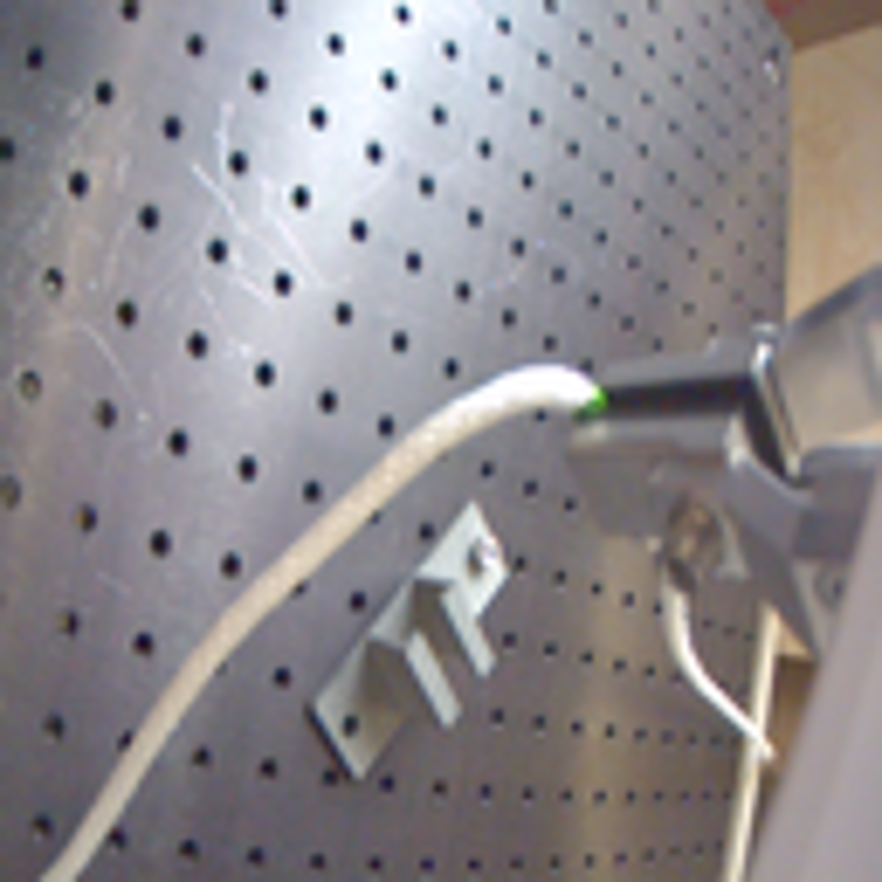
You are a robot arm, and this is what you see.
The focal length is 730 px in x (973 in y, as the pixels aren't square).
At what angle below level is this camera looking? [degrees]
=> 54
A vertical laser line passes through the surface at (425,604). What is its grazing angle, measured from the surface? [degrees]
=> 6
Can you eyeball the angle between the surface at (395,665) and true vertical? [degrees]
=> 4
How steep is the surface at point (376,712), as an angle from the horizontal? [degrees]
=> 1
